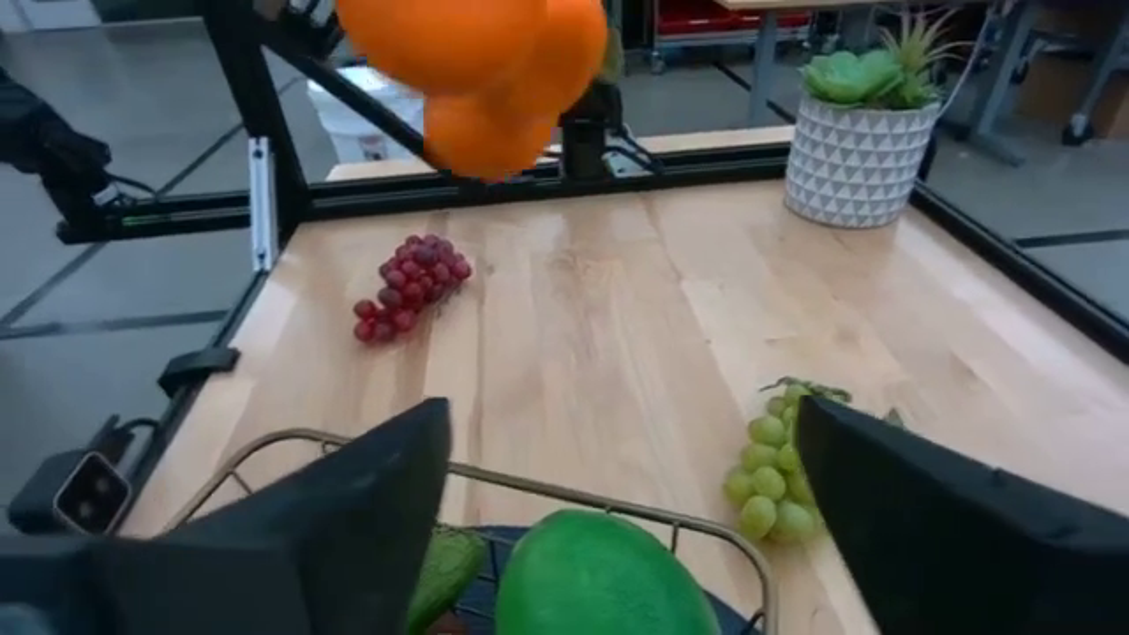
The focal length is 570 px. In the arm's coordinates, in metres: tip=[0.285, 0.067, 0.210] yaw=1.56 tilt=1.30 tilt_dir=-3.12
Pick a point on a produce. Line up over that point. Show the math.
Produce: at (597, 581)
Spot straight below the gripper: below the picture
Offset right in the picture: about -0.009 m
Offset up in the picture: about 0.016 m
Picture right, in the arm's axes = (cos(yaw), sin(yaw)) = (cos(1.56), sin(1.56)) = (0.011, 1.000)
Picture up, in the arm's axes = (-sin(yaw), cos(yaw)) = (-1.000, 0.011)
Move = offset right * picture right + offset up * picture up = -0.009 * (0.011, 1.000) + 0.016 * (-1.000, 0.011) = (-0.016, -0.009) m
Target = tip + move = (0.285, 0.067) + (-0.016, -0.009) = (0.269, 0.058) m
Distance to move = sqrt((-0.016)^2 + (-0.009)^2) = 0.018 m
Lined up before the move (within 0.02 m)? 0.018 < 0.02, so yes
